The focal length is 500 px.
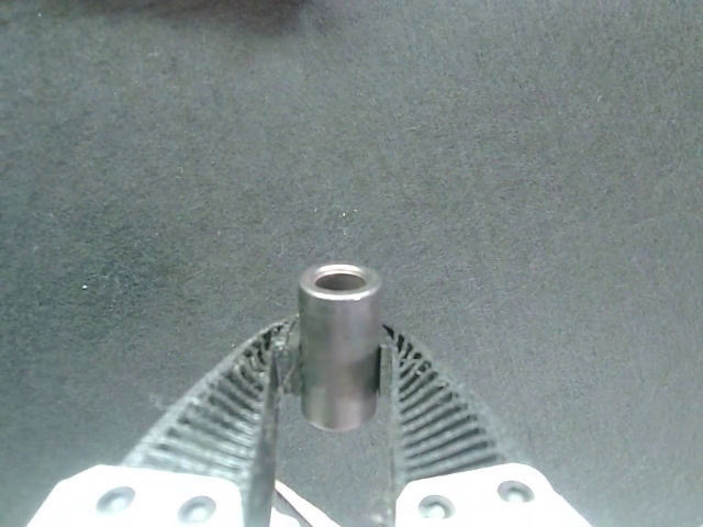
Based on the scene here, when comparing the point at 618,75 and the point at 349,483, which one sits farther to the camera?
the point at 618,75

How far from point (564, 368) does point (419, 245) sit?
9.4 cm

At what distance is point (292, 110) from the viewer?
22.5cm

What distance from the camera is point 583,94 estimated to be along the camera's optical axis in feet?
0.836

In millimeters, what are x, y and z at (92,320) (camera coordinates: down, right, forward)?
(26, -104, 204)

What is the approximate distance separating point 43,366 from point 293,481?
0.369 ft

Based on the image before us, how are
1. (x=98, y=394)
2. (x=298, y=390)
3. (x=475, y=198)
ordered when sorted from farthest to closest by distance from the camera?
(x=475, y=198)
(x=98, y=394)
(x=298, y=390)

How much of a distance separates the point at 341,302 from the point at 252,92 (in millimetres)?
144

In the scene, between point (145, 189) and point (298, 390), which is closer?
point (298, 390)

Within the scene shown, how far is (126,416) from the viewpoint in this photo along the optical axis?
8.02 inches

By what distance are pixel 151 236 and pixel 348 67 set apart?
0.385 feet

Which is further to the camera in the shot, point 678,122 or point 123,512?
point 678,122

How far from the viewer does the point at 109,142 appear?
0.210 m

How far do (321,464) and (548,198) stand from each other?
0.166m

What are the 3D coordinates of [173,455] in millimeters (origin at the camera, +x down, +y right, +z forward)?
(34, -30, 85)

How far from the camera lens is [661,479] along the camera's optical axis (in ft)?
0.820

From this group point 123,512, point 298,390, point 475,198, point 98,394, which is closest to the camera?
point 123,512

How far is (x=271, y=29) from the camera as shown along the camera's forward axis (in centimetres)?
22.6

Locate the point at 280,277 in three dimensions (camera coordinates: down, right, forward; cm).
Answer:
(0.9, -2.9, 21.9)

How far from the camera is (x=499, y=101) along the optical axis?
0.805ft

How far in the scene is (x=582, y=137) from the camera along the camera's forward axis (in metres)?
0.253

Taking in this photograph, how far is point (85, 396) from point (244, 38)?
16.7 cm

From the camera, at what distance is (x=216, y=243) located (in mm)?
215
